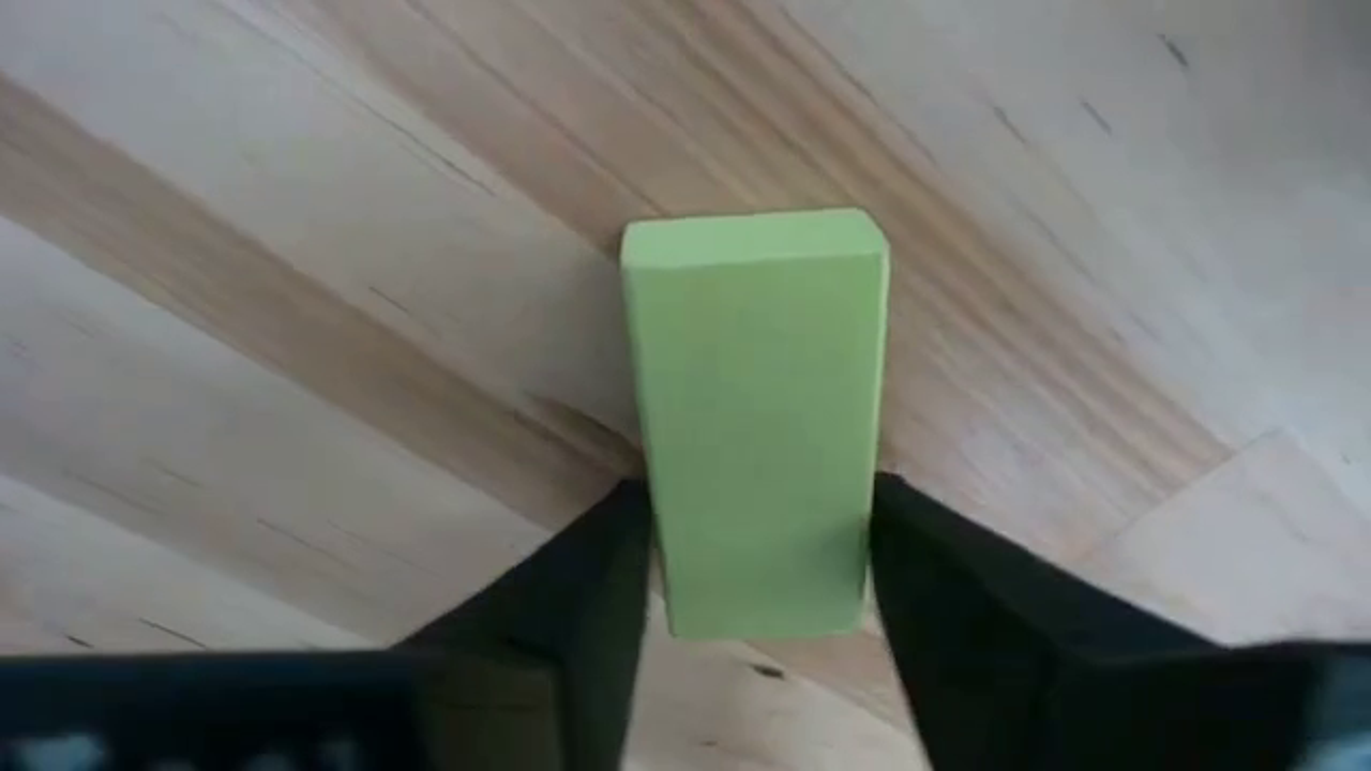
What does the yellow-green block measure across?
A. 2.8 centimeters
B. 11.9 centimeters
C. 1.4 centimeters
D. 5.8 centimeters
A. 2.8 centimeters
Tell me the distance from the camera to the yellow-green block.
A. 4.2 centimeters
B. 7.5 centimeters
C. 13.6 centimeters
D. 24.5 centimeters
B. 7.5 centimeters
